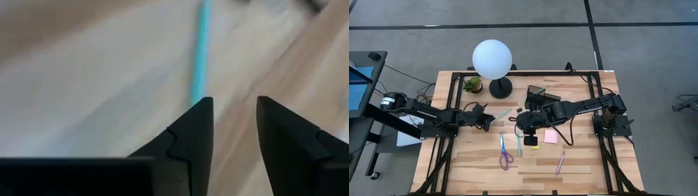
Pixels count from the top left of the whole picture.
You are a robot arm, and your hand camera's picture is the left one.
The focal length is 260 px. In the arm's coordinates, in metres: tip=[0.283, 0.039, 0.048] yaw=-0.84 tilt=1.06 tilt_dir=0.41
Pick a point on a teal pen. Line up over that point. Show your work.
Teal pen: at (198, 49)
Spot straight below the gripper: (186, 146)
Offset right in the picture: about 0.003 m
Offset up in the picture: about 0.069 m
Picture right, in the arm's axes = (cos(yaw), sin(yaw)) = (cos(-0.84), sin(-0.84)) = (0.667, -0.745)
Picture up, in the arm's axes = (-sin(yaw), cos(yaw)) = (0.745, 0.667)
Move = offset right * picture right + offset up * picture up = 0.003 * (0.667, -0.745) + 0.069 * (0.745, 0.667) = (0.053, 0.044) m
Target = tip + move = (0.283, 0.039) + (0.053, 0.044) = (0.336, 0.083) m
Distance to move = sqrt(0.053^2 + 0.044^2) = 0.069 m
Lined up before the move (within 0.02 m)? 0.069 >= 0.02, so no
